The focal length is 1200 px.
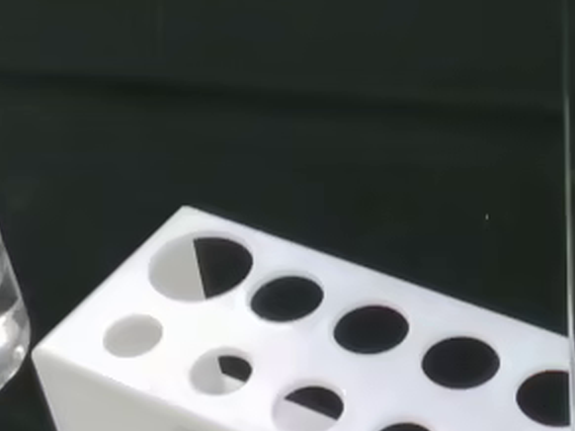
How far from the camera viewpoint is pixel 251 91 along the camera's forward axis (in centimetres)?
59.6

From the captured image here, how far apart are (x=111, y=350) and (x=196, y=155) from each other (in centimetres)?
21.8

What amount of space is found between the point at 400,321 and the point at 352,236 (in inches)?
5.72

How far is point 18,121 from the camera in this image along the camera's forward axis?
59.6 centimetres

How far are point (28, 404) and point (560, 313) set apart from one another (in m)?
0.20

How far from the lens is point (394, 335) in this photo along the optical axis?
375 mm

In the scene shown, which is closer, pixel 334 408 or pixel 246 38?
pixel 334 408

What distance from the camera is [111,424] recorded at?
1.226ft

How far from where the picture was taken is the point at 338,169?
544mm

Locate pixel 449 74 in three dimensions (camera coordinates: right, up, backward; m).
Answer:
(0.080, 0.070, -0.591)

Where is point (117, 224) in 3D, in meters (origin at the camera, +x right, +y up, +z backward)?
(-0.072, -0.004, -0.530)

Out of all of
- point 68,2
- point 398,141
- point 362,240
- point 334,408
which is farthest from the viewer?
point 68,2

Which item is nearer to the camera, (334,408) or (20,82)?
(334,408)

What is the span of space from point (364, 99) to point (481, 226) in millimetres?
109

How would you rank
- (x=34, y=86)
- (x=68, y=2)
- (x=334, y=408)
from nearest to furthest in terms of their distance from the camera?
(x=334, y=408), (x=34, y=86), (x=68, y=2)

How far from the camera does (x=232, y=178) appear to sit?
0.55 meters

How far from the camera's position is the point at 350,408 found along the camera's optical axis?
0.32m

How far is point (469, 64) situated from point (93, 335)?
303 millimetres

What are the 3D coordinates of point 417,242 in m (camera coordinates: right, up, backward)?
(0.054, -0.011, -0.501)

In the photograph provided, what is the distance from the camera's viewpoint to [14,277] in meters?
0.51

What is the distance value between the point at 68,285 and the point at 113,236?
0.03m

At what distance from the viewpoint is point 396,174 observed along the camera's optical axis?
536mm
